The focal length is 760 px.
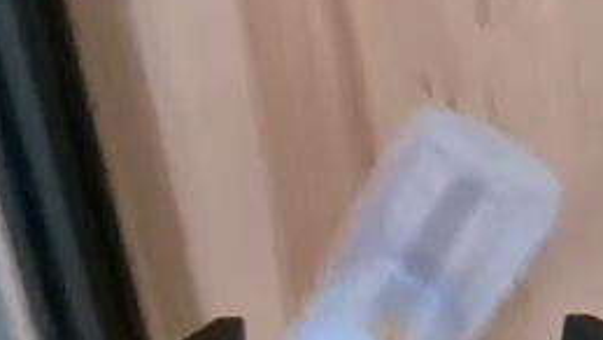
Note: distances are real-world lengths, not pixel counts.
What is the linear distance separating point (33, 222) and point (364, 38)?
0.087 m

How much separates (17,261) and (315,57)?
87 mm

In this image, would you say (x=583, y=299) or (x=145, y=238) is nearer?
(x=583, y=299)

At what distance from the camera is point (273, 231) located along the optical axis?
179 millimetres

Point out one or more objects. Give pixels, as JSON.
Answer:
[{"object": "small clear vial", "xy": [422, 266]}]

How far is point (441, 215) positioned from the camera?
16.5 cm

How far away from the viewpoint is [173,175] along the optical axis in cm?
18.4

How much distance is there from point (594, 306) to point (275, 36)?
91mm

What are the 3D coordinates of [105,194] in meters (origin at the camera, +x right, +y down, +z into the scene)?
(-0.047, 0.006, 0.185)

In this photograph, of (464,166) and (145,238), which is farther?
(145,238)

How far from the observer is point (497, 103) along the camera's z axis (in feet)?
0.515

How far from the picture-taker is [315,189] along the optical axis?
0.173 meters

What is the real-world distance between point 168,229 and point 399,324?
0.201 ft

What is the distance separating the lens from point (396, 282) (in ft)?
0.562

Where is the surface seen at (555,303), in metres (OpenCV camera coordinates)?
(0.056, 0.029, 0.161)

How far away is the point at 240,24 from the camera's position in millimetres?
171

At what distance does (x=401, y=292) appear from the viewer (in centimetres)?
17.1
